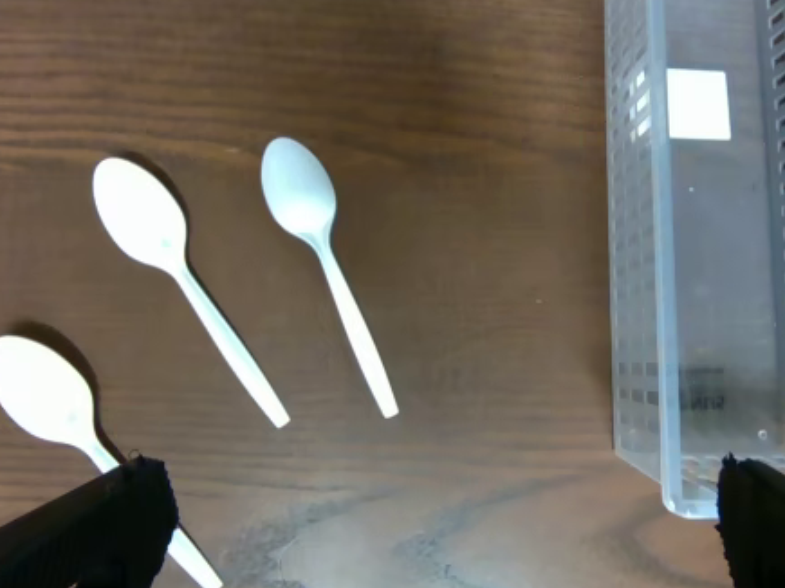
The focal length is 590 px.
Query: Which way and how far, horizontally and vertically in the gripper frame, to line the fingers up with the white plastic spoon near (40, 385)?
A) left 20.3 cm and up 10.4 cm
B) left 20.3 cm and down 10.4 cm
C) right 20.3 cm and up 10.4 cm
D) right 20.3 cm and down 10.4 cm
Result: B) left 20.3 cm and down 10.4 cm
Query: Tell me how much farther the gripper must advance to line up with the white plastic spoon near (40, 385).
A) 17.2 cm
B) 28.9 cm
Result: A) 17.2 cm
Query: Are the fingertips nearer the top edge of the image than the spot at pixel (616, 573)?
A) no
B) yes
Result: B) yes
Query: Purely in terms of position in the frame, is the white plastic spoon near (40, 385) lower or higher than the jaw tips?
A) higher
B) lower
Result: A) higher
